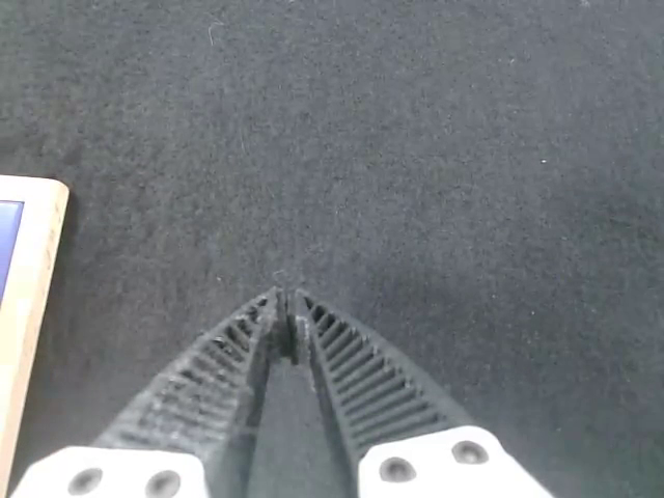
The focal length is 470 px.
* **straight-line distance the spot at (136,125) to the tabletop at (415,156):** 11.1 cm
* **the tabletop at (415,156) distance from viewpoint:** 18.6 cm
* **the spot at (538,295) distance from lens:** 17.2 cm
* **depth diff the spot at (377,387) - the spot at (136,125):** -9.0 cm
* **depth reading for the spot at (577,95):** 19.4 cm
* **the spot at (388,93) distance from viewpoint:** 19.2 cm
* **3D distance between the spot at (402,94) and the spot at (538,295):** 9.4 cm
